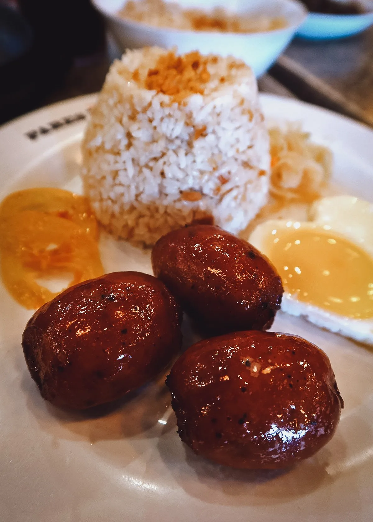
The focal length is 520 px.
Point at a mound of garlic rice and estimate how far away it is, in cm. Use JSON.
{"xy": [176, 144], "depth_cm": 21.8}
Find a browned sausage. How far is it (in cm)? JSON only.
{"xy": [254, 399], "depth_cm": 14.5}
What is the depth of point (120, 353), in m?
0.157
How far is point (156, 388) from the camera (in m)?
0.181
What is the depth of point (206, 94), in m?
0.217
